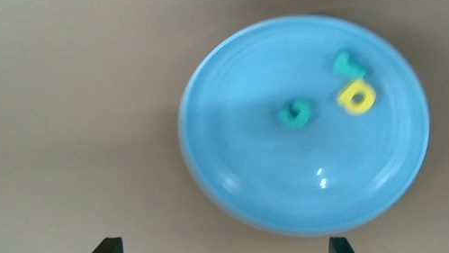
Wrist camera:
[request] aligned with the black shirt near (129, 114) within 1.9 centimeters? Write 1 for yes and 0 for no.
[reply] I can't see the black shirt here.
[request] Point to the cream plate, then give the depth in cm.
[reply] I can't find the cream plate in this picture.
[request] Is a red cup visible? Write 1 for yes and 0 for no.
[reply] 0
